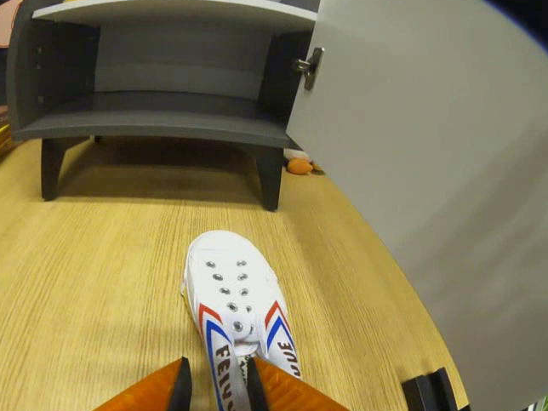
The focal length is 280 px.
In the real scene, the spot at pixel <178, 322> and the spot at pixel <160, 50> are separated by 51.4 cm, point to point.
Of the spot at pixel <396, 101> and the spot at pixel <160, 50>, the one in front from the camera's view is the spot at pixel <396, 101>.
Along the camera's viewing axis, the spot at pixel <374, 152> is 19.0 cm out.
The direct distance between the spot at pixel <374, 152> and the spot at pixel <21, 247> works out to 34.7 cm.
In camera coordinates, the spot at pixel <413, 362> has a depth of 21.8 cm.
The camera sees the spot at pixel <21, 247> at a depth of 20.3 cm.
Looking through the camera, the spot at pixel <178, 322> is about 19.1 cm away.
